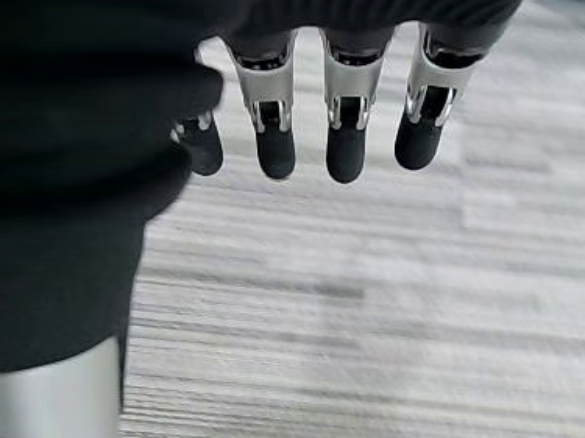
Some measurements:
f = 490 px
- depth offset pixel [570, 74] relative to pixel [428, 84]: 62.5 cm
- range to pixel [501, 172]: 69.9 cm
- depth to pixel [442, 377]: 57.0 cm
- pixel [297, 387] depth estimate: 56.5 cm
